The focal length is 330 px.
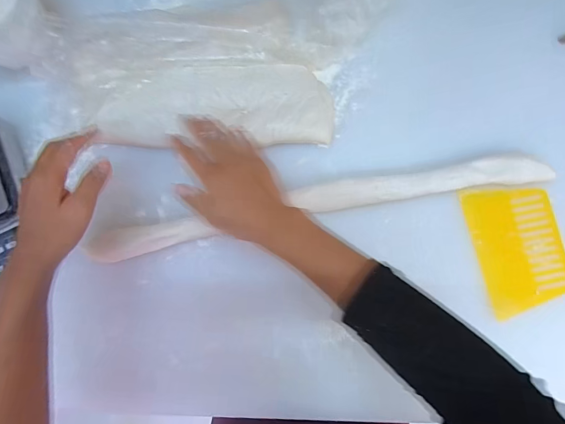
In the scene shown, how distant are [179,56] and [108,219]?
0.23m

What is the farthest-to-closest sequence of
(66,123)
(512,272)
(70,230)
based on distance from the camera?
(66,123), (512,272), (70,230)

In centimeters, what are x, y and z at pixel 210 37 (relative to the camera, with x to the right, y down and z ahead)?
(-9.1, -22.0, 42.1)

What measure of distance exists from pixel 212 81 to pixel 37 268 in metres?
0.28

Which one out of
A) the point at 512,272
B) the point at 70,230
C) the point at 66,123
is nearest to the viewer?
the point at 70,230

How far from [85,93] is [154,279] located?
0.843 feet

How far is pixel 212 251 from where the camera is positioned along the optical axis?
42.3 cm

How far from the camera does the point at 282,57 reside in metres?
0.42

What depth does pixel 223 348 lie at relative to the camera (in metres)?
0.42

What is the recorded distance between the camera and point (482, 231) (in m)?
0.41

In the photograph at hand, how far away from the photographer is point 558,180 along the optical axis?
1.41m

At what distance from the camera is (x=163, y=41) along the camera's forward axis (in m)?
0.42

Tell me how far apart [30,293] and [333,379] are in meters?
0.32

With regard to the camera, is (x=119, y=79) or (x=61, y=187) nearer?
(x=61, y=187)

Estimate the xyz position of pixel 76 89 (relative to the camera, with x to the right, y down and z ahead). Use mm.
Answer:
(-268, -158, 431)

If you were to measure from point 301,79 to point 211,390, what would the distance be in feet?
1.34

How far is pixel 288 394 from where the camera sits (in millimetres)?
401

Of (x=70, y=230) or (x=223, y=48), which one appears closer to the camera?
(x=70, y=230)

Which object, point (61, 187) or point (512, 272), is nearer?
point (61, 187)

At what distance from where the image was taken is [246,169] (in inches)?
13.02

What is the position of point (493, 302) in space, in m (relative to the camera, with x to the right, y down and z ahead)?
(0.244, 0.104, 0.388)

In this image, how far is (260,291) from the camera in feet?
1.37

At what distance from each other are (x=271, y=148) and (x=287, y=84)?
0.279ft
